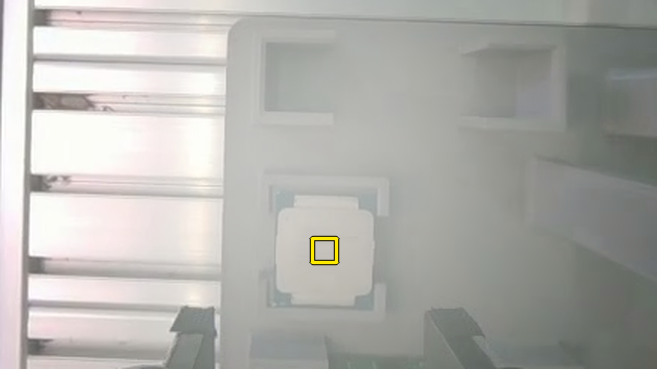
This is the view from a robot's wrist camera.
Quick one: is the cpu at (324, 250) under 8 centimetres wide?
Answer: Yes.
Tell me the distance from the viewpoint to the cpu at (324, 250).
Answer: ~26 centimetres.
